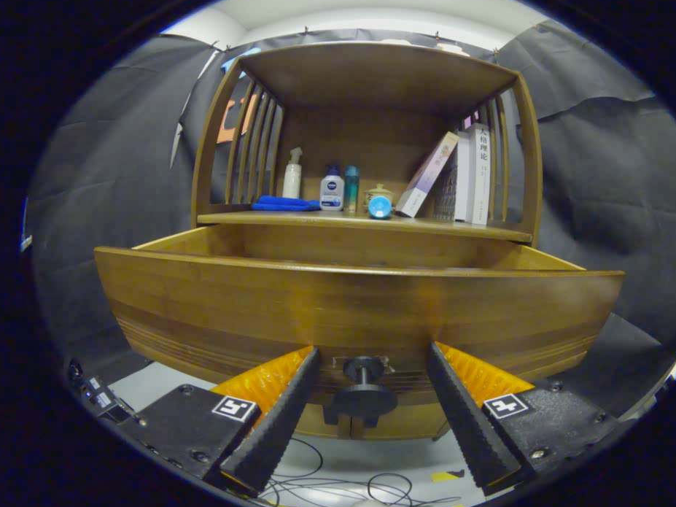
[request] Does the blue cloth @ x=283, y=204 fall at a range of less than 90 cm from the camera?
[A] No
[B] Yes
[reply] B
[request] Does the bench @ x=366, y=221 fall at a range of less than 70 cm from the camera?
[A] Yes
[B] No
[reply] A
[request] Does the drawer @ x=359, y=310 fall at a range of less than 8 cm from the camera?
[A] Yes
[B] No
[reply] B
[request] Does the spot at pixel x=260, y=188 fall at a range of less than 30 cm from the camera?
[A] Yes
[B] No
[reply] B
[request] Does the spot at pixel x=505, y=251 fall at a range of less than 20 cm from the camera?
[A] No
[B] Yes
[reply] A
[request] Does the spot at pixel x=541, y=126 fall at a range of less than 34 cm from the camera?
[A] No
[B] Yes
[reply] A
